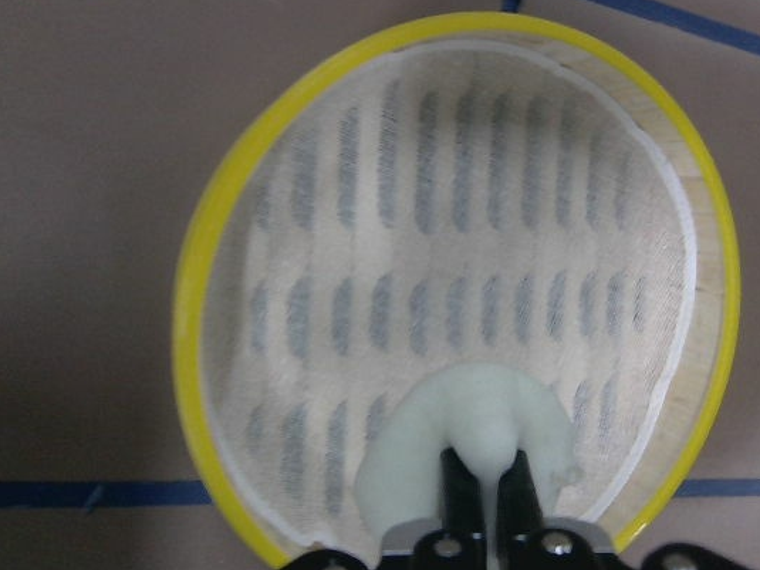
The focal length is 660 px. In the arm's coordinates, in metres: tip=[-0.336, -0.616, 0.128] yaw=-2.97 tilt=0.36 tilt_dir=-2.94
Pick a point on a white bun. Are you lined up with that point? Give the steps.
White bun: at (412, 449)
Where the gripper would land: (395, 408)
Error right in the image ≈ -0.010 m (measured parallel to the ground, though from here the point appears right of the landing spot)
Error up in the image ≈ 0.004 m
Image right, in the arm's axes = (cos(yaw), sin(yaw)) = (cos(-2.97), sin(-2.97)) = (-0.985, -0.171)
Image up, in the arm's axes = (-sin(yaw), cos(yaw)) = (0.171, -0.985)
Move = error right * image right + error up * image up = -0.010 * (-0.985, -0.171) + 0.004 * (0.171, -0.985) = (0.011, -0.002) m
New position = tip + move = (-0.336, -0.616) + (0.011, -0.002) = (-0.325, -0.618) m
Distance to move = sqrt(0.011^2 + (-0.002)^2) = 0.011 m
Lined up (within 0.02 m)? 0.011 < 0.02, so yes
